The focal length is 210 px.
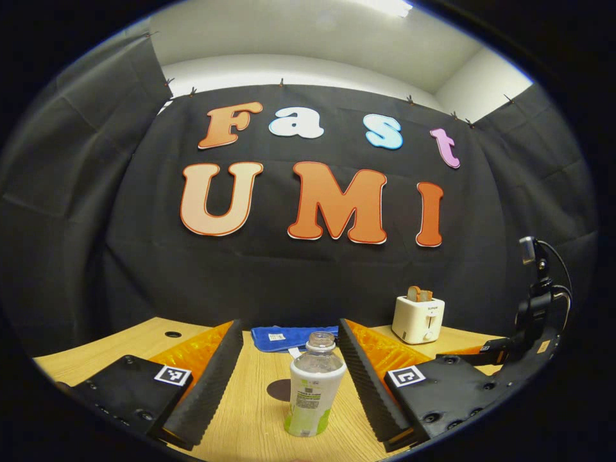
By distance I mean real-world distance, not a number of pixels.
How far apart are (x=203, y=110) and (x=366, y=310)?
1249 millimetres

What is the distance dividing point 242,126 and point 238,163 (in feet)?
0.791

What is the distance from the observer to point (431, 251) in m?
0.740

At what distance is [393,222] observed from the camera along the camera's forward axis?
0.714 meters

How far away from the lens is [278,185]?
66.3 centimetres

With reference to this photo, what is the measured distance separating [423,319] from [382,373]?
61.3 cm

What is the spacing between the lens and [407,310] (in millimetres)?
588

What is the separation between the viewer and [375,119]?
2.722 ft

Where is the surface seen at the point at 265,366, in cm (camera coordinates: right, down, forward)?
(-9.1, 35.9, 37.5)

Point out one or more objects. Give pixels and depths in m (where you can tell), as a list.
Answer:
- dark round coaster (278, 389): 0.280 m
- water bottle (313, 385)
- wooden table (239, 423)

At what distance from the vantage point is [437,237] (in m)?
0.742

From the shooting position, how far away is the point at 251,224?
0.625m

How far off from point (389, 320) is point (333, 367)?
2.183 feet

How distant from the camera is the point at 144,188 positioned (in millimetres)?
583

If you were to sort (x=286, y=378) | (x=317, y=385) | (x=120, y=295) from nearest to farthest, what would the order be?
(x=317, y=385), (x=286, y=378), (x=120, y=295)

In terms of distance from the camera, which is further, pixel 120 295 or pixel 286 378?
pixel 120 295

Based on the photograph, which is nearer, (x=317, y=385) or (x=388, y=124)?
(x=317, y=385)

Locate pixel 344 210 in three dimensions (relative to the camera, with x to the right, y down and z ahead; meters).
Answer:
(0.126, -0.080, 0.687)
